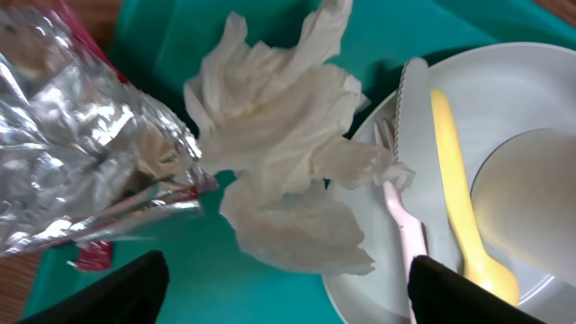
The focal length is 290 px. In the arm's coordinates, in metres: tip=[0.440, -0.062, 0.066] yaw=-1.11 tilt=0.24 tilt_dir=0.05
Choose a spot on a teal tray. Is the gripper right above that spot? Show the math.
Teal tray: pixel (227, 289)
Where the gripper would land: (282, 241)
Gap right in the picture ≈ -0.028 m
Gap up in the picture ≈ -0.061 m
Picture right, in the arm's axes = (cos(yaw), sin(yaw)) = (cos(-1.11), sin(-1.11)) = (0.445, -0.896)
Picture up, in the arm's axes = (-sin(yaw), cos(yaw)) = (0.896, 0.445)
Move = gap right × picture right + gap up × picture up = -0.028 × (0.445, -0.896) + (-0.061) × (0.896, 0.445) = (-0.067, -0.002) m
Target = tip + move = (0.440, -0.062) + (-0.067, -0.002) = (0.373, -0.064) m
Distance to move = √((-0.067)² + (-0.002)²) = 0.067 m
Lined up (within 0.02 m)? 0.067 ≥ 0.02, so no
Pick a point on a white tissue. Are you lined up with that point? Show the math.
White tissue: pixel (273, 100)
Where the gripper would land: (282, 241)
Gap right in the picture ≈ -0.002 m
Gap up in the picture ≈ 0.052 m
Picture right, in the arm's axes = (cos(yaw), sin(yaw)) = (cos(-1.11), sin(-1.11)) = (0.445, -0.896)
Picture up, in the arm's axes = (-sin(yaw), cos(yaw)) = (0.896, 0.445)
Move = gap right × picture right + gap up × picture up = -0.002 × (0.445, -0.896) + 0.052 × (0.896, 0.445) = (0.046, 0.025) m
Target = tip + move = (0.440, -0.062) + (0.046, 0.025) = (0.486, -0.037) m
Distance to move = √(0.046² + 0.025²) = 0.052 m
Lined up (within 0.02 m)? 0.052 ≥ 0.02, so no
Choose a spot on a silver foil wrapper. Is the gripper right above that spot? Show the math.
Silver foil wrapper: pixel (101, 172)
Where the gripper would land: (282, 241)
Gap right in the picture ≈ -0.074 m
Gap up in the picture ≈ 0.021 m
Picture right, in the arm's axes = (cos(yaw), sin(yaw)) = (cos(-1.11), sin(-1.11)) = (0.445, -0.896)
Picture up, in the arm's axes = (-sin(yaw), cos(yaw)) = (0.896, 0.445)
Move = gap right × picture right + gap up × picture up = -0.074 × (0.445, -0.896) + 0.021 × (0.896, 0.445) = (-0.014, 0.076) m
Target = tip + move = (0.440, -0.062) + (-0.014, 0.076) = (0.426, 0.014) m
Distance to move = √((-0.014)² + 0.076²) = 0.077 m
Lined up (within 0.02 m)? 0.077 ≥ 0.02, so no
